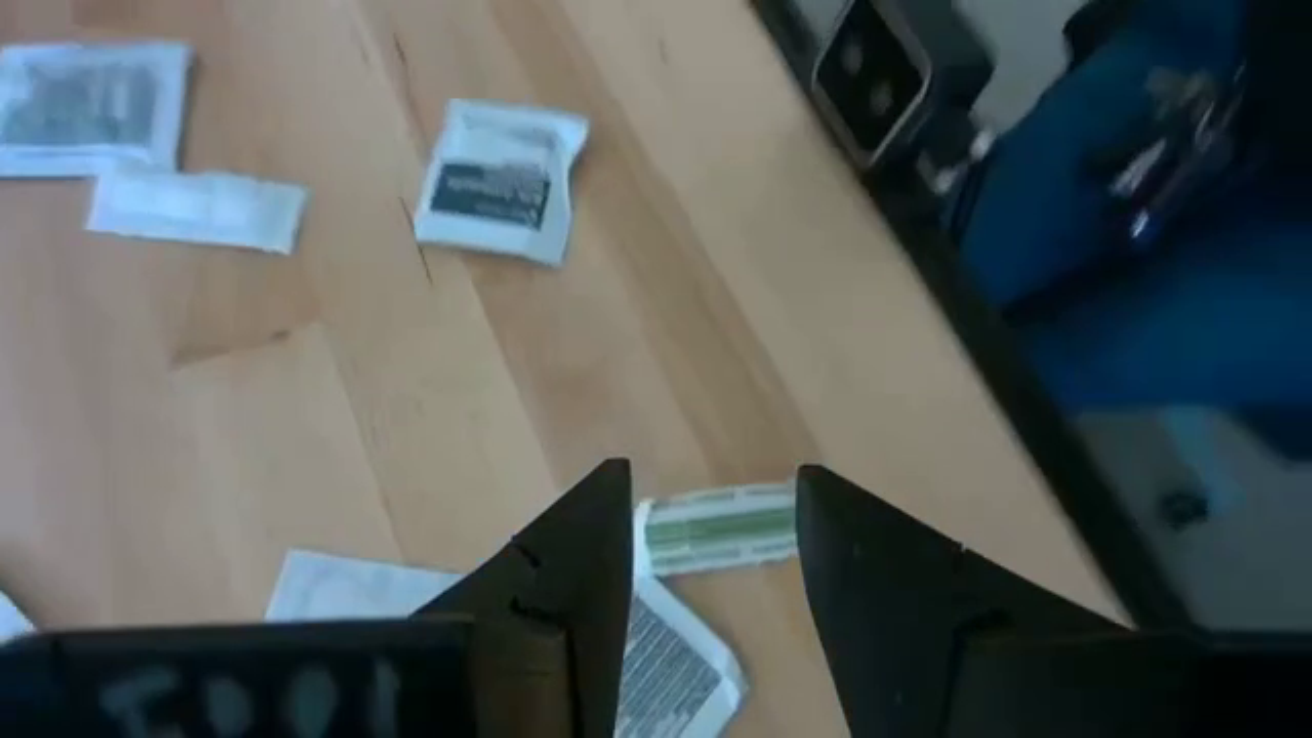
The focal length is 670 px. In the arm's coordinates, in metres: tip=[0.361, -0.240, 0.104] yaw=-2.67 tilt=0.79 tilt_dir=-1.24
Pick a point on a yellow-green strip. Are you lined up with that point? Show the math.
Yellow-green strip: at (716, 527)
Where the gripper would land if lowered vertically: (657, 568)
Error right in the image ~ 0.017 m
Error up in the image ~ 0.011 m
Image right, in the arm's axes = (cos(yaw), sin(yaw)) = (cos(-2.67), sin(-2.67)) = (-0.891, -0.454)
Image up, in the arm's axes = (-sin(yaw), cos(yaw)) = (0.454, -0.891)
Move = error right * image right + error up * image up = 0.017 * (-0.891, -0.454) + 0.011 * (0.454, -0.891) = (-0.010, -0.018) m
Goal = tip + move = (0.361, -0.240) + (-0.010, -0.018) = (0.351, -0.258) m
Distance to move = sqrt((-0.010)**2 + (-0.018)**2) = 0.021 m
Lined up (within 0.02 m)? 0.021 >= 0.02, so no
